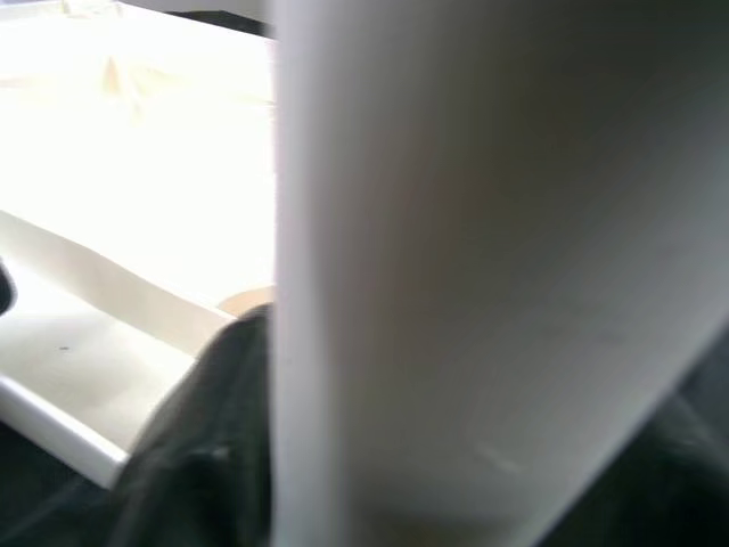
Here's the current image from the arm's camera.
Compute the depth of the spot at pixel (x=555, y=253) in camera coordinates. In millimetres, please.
60 millimeters
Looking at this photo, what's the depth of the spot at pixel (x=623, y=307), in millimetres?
65 millimeters
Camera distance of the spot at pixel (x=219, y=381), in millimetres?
63 millimeters
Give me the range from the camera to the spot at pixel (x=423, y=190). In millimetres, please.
58 millimeters
